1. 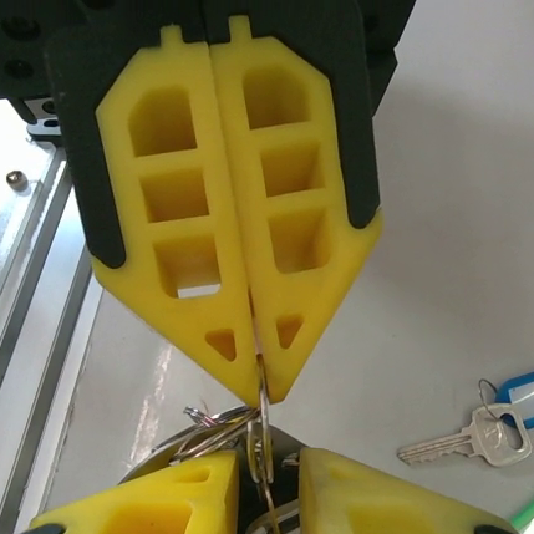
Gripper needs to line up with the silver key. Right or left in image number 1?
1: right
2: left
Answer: 1
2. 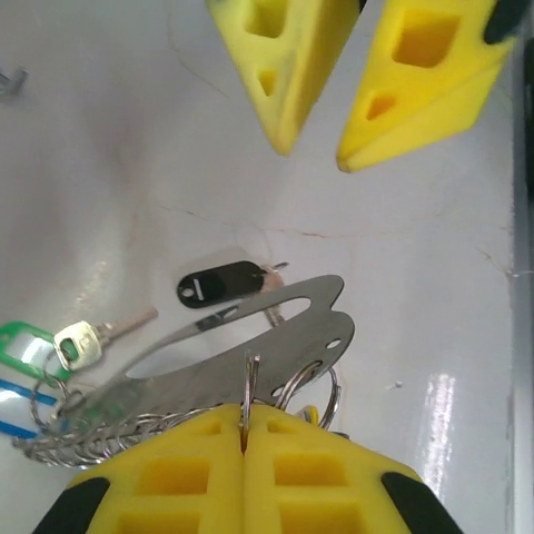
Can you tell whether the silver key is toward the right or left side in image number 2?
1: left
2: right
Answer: 1
